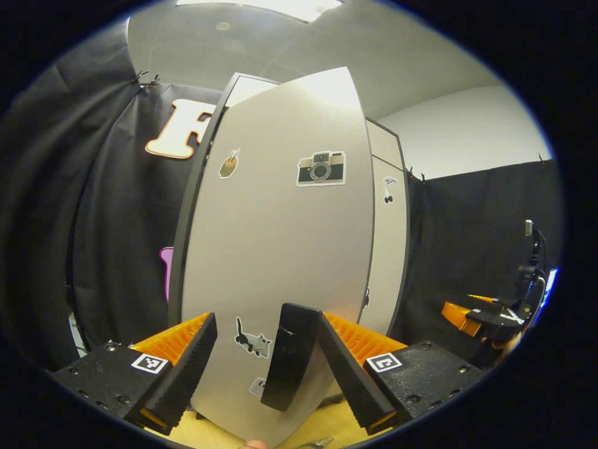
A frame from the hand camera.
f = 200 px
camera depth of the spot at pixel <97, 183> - 0.387m
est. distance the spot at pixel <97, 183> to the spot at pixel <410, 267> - 1.240m
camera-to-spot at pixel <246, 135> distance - 0.256m
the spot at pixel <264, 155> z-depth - 0.230m
